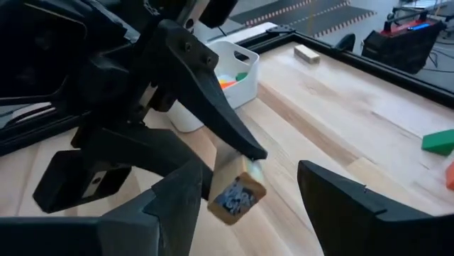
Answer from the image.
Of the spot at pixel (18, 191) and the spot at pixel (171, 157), the spot at pixel (171, 157) is higher.
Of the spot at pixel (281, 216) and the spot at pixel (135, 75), the spot at pixel (135, 75) is higher.
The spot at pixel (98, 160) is 18.7 centimeters above the table.
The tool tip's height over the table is 18.7 centimeters.
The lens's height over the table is 27.5 centimeters.
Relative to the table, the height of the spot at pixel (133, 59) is 22.4 centimeters.
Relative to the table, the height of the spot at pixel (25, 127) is 2.0 centimeters.
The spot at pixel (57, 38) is 24.6 centimeters above the table.
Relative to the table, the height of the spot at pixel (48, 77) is 23.1 centimeters.
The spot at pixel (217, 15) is 22.7 centimeters above the table.
